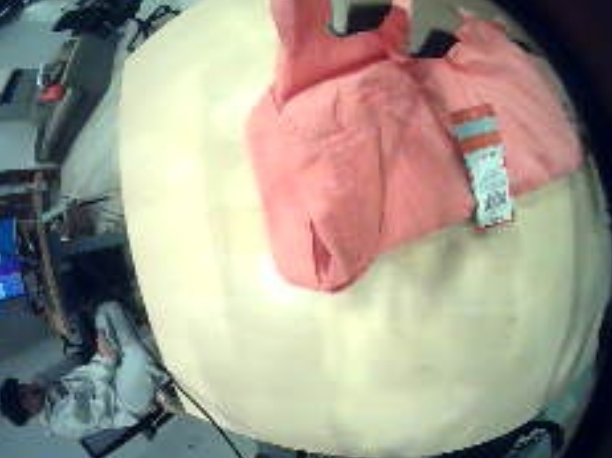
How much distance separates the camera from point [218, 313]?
8.2 inches

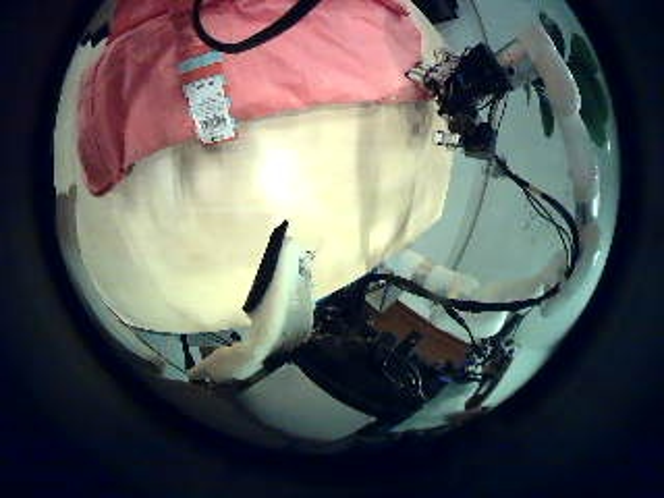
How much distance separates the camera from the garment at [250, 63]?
4.5 inches

